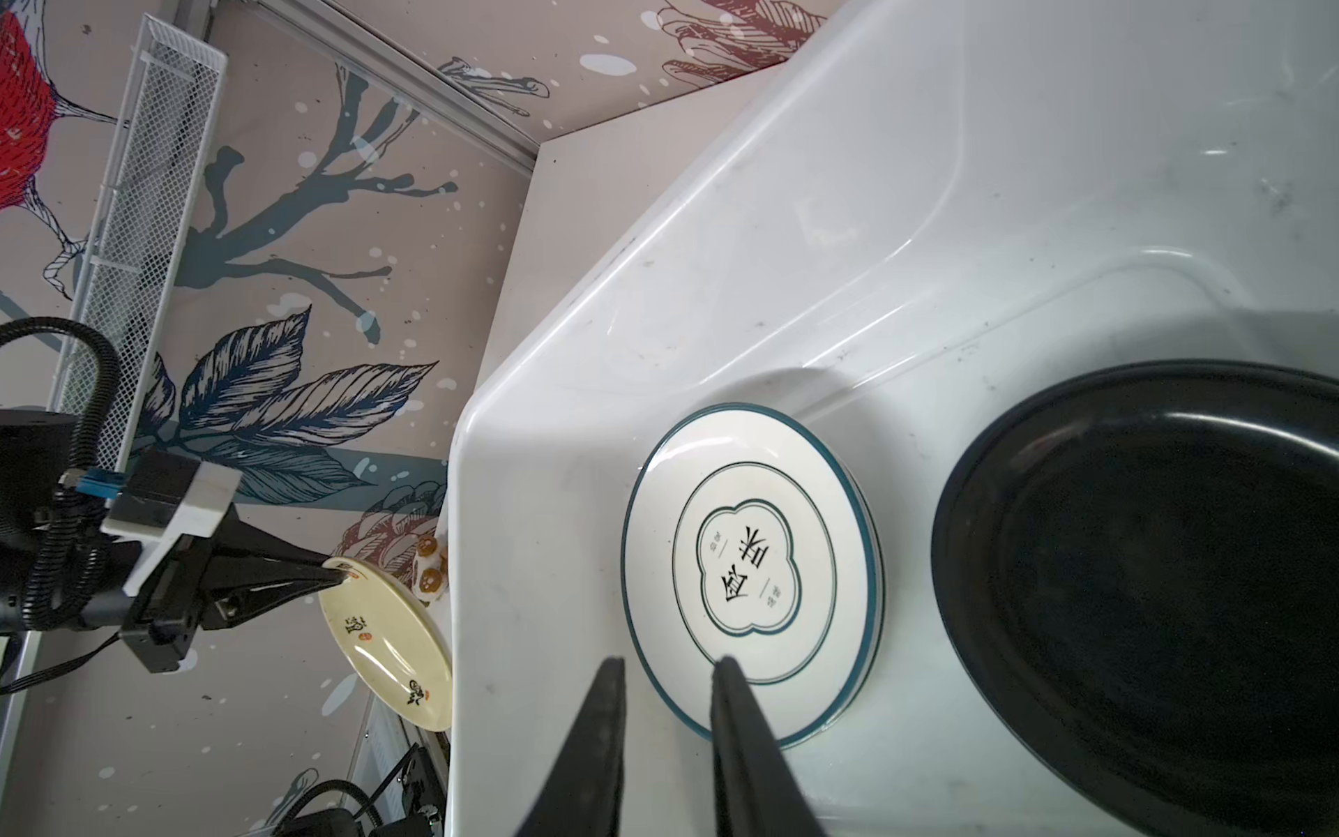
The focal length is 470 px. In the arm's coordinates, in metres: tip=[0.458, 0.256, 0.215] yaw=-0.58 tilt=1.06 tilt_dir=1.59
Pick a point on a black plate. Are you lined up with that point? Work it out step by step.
Black plate: at (1137, 521)
Spot straight below the gripper: (947, 623)
Offset right in the picture ≈ 0.075 m
Offset up in the picture ≈ 0.037 m
Picture right, in the arm's axes = (cos(yaw), sin(yaw)) = (cos(-0.58), sin(-0.58)) = (0.836, -0.548)
Picture up, in the arm's axes = (-sin(yaw), cos(yaw)) = (0.548, 0.836)
Move = offset right × picture right + offset up × picture up = 0.075 × (0.836, -0.548) + 0.037 × (0.548, 0.836) = (0.083, -0.010) m
Target = tip + move = (0.458, 0.256) + (0.083, -0.010) = (0.541, 0.246) m
Distance to move = √(0.083² + (-0.010)²) = 0.084 m
Lined up (within 0.02 m)? 0.084 ≥ 0.02, so no
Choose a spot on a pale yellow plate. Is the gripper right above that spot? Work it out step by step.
Pale yellow plate: at (383, 629)
Spot straight below the gripper: (947, 623)
Offset right in the picture ≈ -0.369 m
Offset up in the picture ≈ -0.011 m
Picture right, in the arm's axes = (cos(yaw), sin(yaw)) = (cos(-0.58), sin(-0.58)) = (0.836, -0.548)
Picture up, in the arm's axes = (-sin(yaw), cos(yaw)) = (0.548, 0.836)
Move = offset right × picture right + offset up × picture up = -0.369 × (0.836, -0.548) + (-0.011) × (0.548, 0.836) = (-0.315, 0.193) m
Target = tip + move = (0.458, 0.256) + (-0.315, 0.193) = (0.143, 0.449) m
Distance to move = √((-0.315)² + 0.193²) = 0.369 m
Lined up (within 0.02 m)? 0.369 ≥ 0.02, so no
